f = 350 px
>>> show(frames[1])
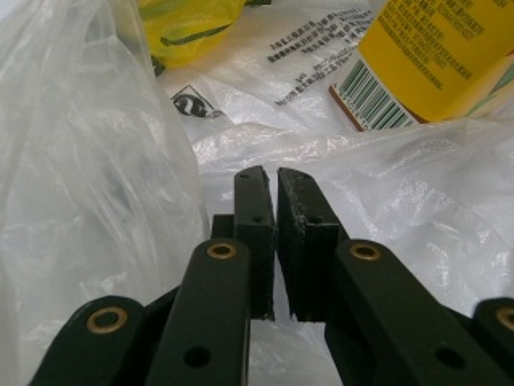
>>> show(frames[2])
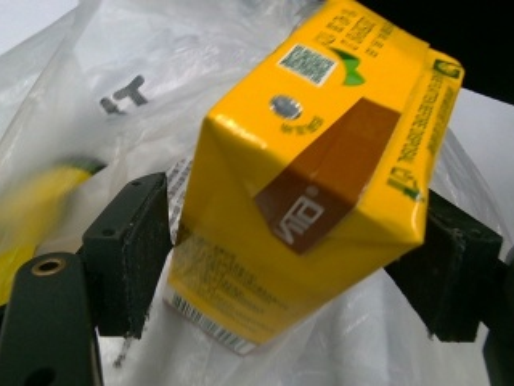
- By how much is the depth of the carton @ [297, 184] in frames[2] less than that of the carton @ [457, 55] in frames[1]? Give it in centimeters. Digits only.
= 4.7
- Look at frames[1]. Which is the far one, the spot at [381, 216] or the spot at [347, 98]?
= spot at [347, 98]
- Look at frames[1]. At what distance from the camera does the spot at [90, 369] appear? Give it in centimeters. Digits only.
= 4.8
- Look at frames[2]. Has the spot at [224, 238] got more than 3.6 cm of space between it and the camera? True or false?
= true
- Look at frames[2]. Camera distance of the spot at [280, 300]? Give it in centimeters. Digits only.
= 8.7
